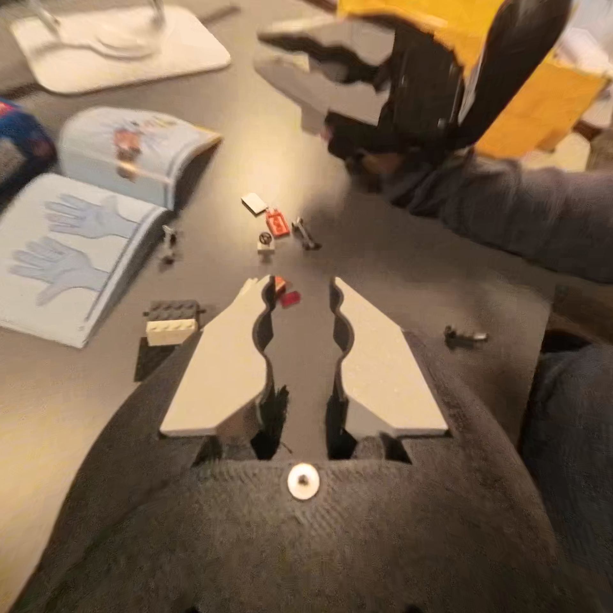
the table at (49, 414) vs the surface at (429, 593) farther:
The table at (49, 414).
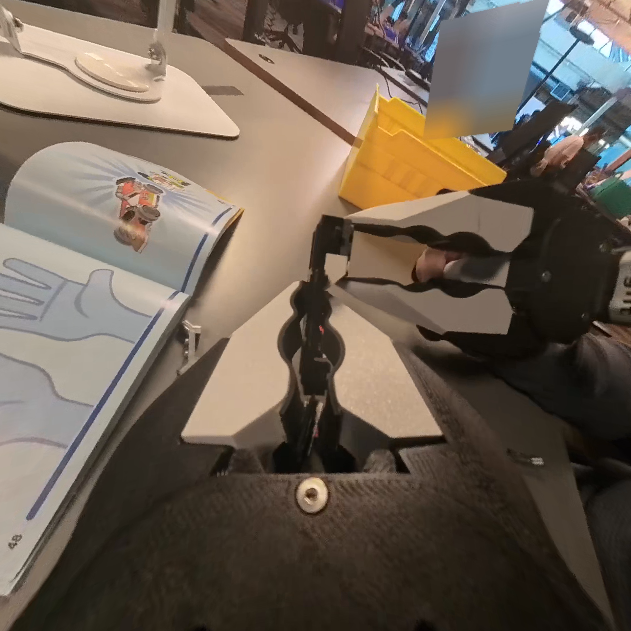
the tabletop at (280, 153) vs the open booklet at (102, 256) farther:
The tabletop.
